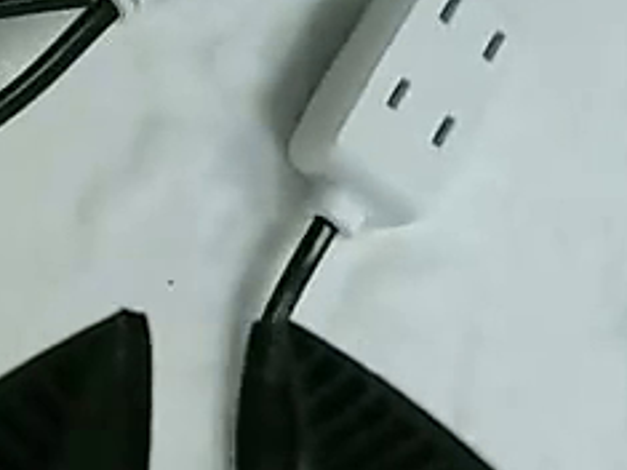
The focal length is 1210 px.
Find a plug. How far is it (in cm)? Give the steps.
Pixel: (390, 126)
Endpoints: (338, 56), (476, 141)
Span in the image = √((476 − 338)² + (141 − 56)²) = 162 px
Actual span ≈ 3.3 cm
Distance from the camera = focal length × actual span / span in the image = 1210 × 3.3 / 162 = 24.6 cm
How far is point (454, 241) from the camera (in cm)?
25.2
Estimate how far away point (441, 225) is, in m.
0.252
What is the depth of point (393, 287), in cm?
24.6
